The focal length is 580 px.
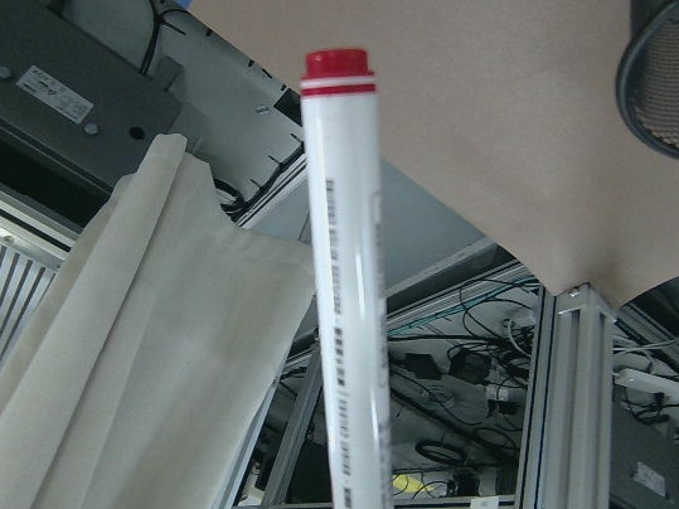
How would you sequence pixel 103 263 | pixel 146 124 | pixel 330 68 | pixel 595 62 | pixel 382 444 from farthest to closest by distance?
pixel 146 124 > pixel 103 263 > pixel 595 62 > pixel 382 444 > pixel 330 68

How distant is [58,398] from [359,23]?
0.606 meters

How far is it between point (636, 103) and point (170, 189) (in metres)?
0.748

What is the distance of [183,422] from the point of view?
35.72 inches

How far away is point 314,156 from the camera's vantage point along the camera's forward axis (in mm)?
105

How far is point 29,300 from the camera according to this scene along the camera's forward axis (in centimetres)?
98.9

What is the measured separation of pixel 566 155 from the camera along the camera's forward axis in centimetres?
40.3

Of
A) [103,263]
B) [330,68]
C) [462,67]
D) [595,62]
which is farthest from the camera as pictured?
[103,263]

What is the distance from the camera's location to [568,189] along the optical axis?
0.426m

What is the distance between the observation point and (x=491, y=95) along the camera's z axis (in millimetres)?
382

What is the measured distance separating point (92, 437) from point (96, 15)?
3.422 feet

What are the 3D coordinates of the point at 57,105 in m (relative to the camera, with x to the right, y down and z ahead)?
(-0.584, -0.309, 1.191)

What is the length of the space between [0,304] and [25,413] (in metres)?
0.410

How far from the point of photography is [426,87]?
0.389 m

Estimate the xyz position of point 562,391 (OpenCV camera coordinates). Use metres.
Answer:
(0.172, 0.105, 0.456)

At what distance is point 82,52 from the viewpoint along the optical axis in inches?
49.86

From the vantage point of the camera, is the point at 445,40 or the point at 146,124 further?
the point at 146,124

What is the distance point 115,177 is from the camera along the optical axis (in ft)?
3.974

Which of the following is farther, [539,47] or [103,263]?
[103,263]

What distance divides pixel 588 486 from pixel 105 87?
122.0 centimetres

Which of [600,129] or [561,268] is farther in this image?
[561,268]

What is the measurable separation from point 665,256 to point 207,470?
69.6 centimetres

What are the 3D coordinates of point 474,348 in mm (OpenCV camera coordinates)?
(487, 339, 2132)
